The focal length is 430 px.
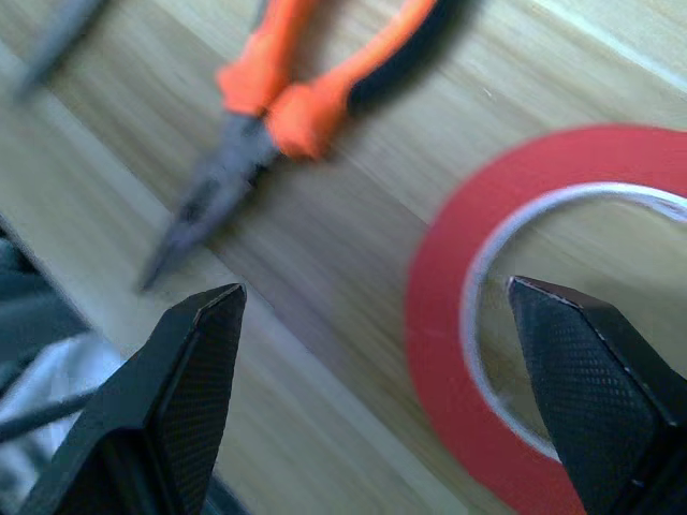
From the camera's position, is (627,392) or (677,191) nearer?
(627,392)

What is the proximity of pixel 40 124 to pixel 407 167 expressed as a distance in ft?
0.481

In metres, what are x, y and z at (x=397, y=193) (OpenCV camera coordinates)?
(0.018, -0.018, 0.127)

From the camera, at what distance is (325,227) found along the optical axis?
0.434 ft

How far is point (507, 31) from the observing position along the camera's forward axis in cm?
12.4

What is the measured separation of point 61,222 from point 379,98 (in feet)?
0.411

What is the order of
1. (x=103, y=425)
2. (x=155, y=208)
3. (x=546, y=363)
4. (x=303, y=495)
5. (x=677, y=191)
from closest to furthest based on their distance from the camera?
1. (x=103, y=425)
2. (x=546, y=363)
3. (x=677, y=191)
4. (x=303, y=495)
5. (x=155, y=208)

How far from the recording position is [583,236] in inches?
4.43

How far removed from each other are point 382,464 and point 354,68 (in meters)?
0.116

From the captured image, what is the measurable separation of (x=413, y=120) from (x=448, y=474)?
10.3 centimetres

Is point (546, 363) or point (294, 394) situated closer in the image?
point (546, 363)

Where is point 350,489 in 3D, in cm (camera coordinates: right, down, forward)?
(0.4, 7.0, 12.4)

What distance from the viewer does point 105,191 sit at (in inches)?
6.14

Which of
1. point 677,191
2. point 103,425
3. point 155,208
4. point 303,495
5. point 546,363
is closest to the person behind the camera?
point 103,425

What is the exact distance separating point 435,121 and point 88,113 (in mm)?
131

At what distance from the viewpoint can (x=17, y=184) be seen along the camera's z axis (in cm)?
16.5

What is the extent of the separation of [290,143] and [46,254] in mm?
105

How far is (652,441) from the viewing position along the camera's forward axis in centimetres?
5.9

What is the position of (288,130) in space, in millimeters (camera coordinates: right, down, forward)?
(-14, -37, 126)

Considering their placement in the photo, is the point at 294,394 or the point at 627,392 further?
the point at 294,394

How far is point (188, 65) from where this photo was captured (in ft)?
0.499

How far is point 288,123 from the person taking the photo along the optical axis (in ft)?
0.413

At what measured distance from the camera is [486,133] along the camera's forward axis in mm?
122
